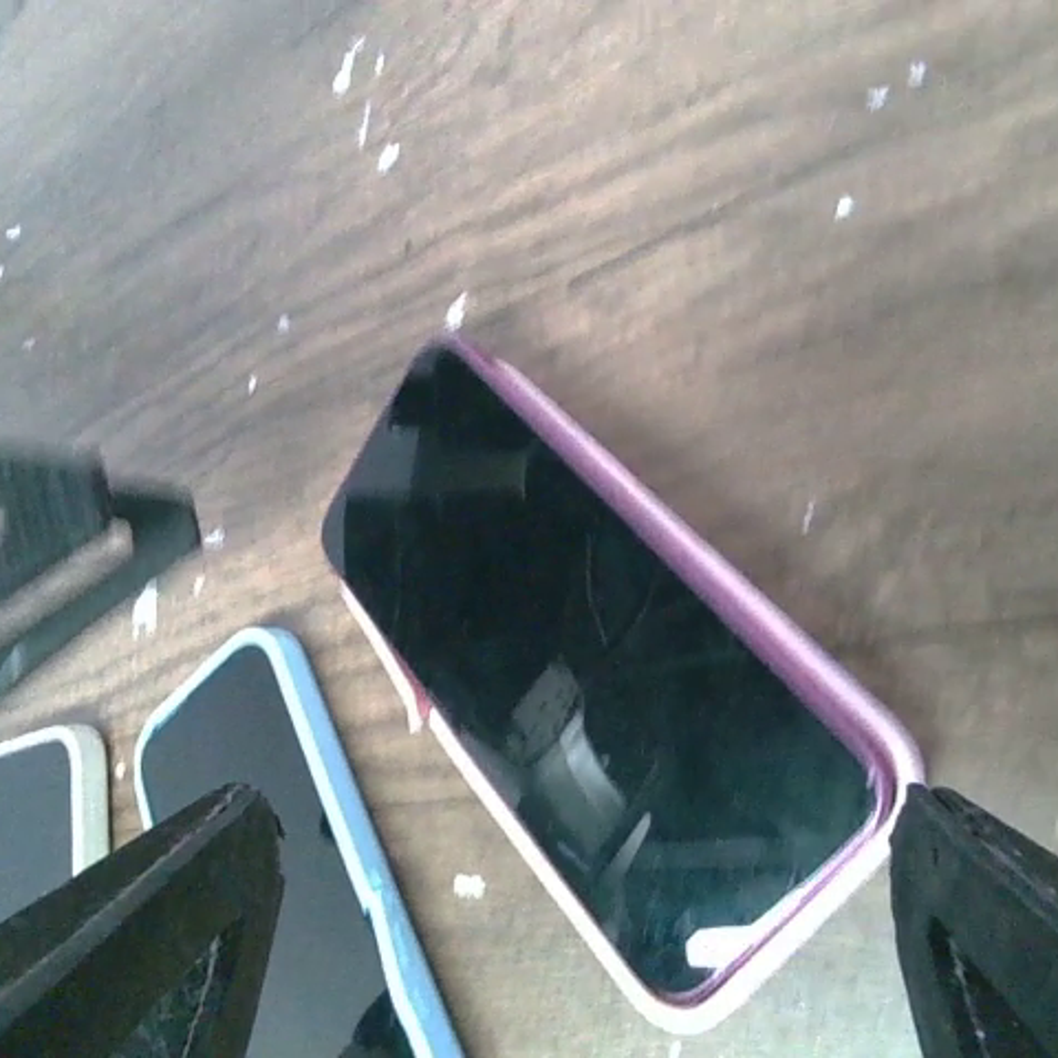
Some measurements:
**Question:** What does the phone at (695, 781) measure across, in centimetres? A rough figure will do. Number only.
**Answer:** 8

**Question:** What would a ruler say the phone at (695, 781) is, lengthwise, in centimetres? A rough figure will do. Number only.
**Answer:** 15

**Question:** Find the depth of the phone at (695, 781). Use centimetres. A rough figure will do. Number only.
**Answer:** 17

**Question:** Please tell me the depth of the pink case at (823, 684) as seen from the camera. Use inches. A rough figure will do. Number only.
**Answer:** 6

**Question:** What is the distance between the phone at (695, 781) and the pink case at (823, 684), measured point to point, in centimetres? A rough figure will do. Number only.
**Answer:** 3

